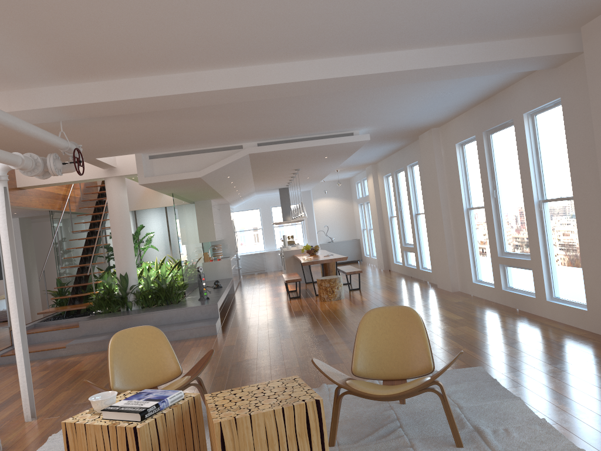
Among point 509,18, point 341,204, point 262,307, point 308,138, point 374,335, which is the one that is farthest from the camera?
point 341,204

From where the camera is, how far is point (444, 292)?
8592mm

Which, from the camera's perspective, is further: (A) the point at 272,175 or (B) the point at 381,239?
(B) the point at 381,239

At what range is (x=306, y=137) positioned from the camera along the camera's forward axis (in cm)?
777

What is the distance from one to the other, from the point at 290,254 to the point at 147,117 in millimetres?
7595

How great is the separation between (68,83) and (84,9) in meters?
1.44

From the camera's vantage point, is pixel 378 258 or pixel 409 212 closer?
pixel 409 212

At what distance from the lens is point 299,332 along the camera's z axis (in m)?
6.88

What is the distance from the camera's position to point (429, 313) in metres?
7.01

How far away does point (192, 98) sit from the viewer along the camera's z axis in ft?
15.0

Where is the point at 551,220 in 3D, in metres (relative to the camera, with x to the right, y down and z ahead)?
(2.76, -0.05, 5.71)

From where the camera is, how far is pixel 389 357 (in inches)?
141

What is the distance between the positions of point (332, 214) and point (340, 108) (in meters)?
11.0

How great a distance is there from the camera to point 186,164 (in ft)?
25.0

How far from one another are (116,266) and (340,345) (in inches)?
176

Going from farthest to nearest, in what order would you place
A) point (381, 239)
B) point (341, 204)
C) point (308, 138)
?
point (341, 204)
point (381, 239)
point (308, 138)

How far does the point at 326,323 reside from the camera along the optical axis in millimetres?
7212

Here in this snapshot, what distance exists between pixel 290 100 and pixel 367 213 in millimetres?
10134

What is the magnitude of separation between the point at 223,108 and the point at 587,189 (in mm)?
3661

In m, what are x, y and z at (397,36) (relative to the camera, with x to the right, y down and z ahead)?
(0.78, -1.51, 4.17)

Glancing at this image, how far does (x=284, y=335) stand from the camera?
6.78 metres

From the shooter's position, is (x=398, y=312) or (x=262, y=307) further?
(x=262, y=307)

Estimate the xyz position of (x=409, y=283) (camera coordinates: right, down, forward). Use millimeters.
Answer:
(2137, 1140, 10160)
